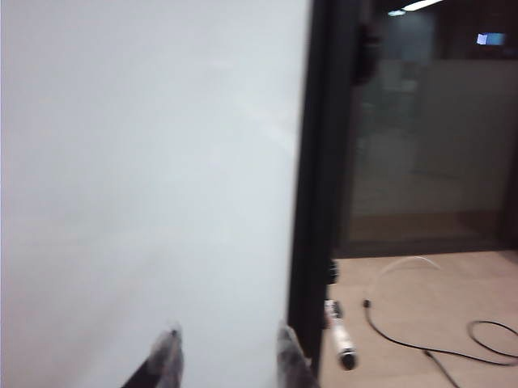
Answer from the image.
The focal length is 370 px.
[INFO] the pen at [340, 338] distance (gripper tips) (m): 0.28
